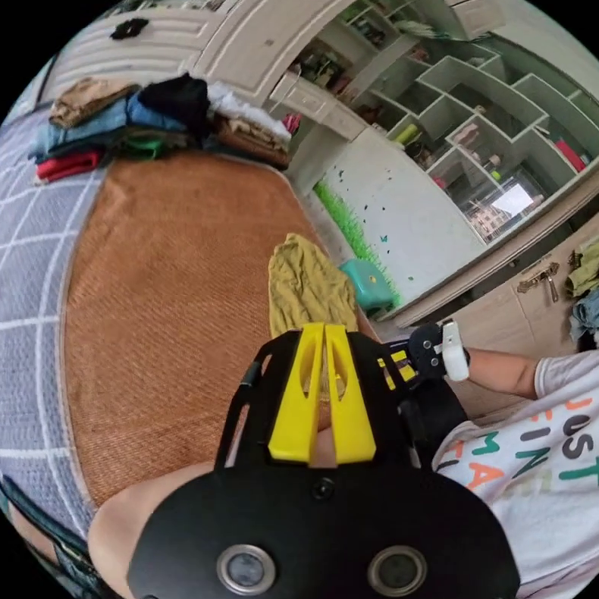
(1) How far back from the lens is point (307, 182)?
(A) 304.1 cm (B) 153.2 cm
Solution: (A) 304.1 cm
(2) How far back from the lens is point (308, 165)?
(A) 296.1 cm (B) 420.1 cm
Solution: (A) 296.1 cm
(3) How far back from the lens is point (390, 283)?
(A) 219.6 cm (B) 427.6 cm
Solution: (A) 219.6 cm
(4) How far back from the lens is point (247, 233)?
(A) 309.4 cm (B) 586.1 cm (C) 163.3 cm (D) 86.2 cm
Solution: (D) 86.2 cm
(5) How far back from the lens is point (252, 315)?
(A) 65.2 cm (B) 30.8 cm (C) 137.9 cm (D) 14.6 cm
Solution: (A) 65.2 cm
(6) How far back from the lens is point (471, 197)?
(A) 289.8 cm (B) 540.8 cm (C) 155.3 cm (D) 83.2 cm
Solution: (C) 155.3 cm
